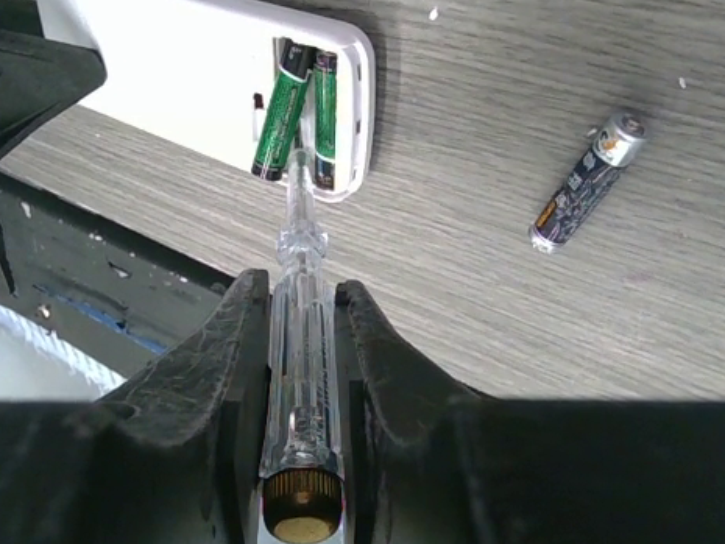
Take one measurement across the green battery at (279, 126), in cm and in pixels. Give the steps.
Physical size ≈ 4.0 cm
Edge pixels: (267, 180), (299, 45)
Size in pixels = √((299 − 267)² + (180 − 45)²) = 139 px
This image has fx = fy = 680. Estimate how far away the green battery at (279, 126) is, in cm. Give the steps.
Depth = focal length × physical size / size in pixels = 680 × 4.0 / 139 = 19.6 cm
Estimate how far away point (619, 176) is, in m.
0.162
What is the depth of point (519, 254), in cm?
19.7
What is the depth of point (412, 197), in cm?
20.9
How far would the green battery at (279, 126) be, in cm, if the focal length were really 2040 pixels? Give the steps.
Depth = focal length × physical size / size in pixels = 2040 × 4.0 / 139 = 58.7 cm
